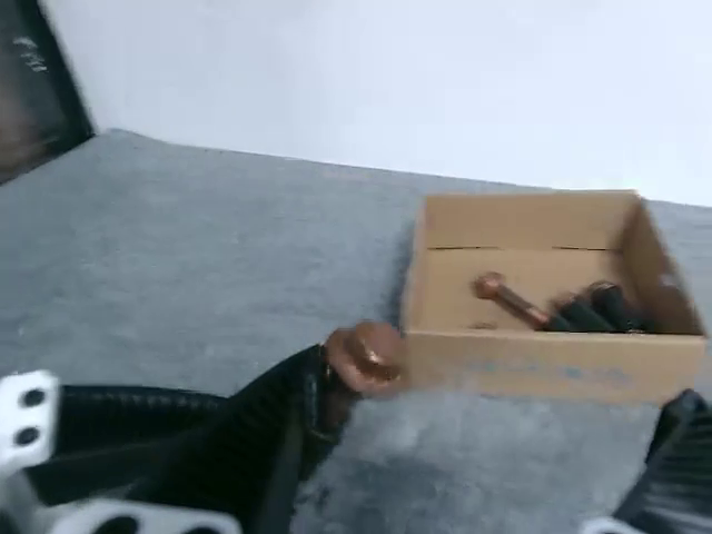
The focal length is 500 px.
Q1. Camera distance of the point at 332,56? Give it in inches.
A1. 18.8 in

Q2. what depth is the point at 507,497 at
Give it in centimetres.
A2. 23.7 cm

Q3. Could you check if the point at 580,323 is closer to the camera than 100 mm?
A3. no

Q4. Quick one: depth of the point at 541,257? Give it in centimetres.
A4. 37.2 cm

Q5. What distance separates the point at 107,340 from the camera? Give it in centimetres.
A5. 35.2 cm

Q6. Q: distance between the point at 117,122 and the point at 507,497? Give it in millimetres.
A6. 652 mm

